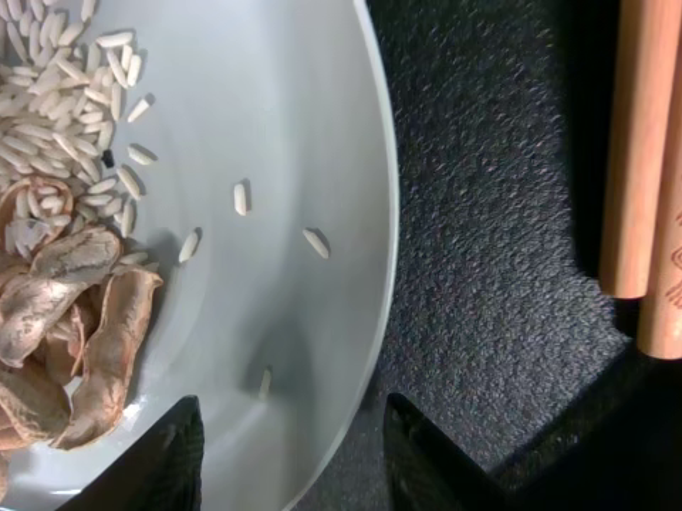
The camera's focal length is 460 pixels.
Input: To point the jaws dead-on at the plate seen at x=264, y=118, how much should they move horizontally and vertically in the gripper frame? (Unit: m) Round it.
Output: 0.01 m left, 0.06 m up
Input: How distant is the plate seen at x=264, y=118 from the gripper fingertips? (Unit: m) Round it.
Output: Roughly 0.06 m
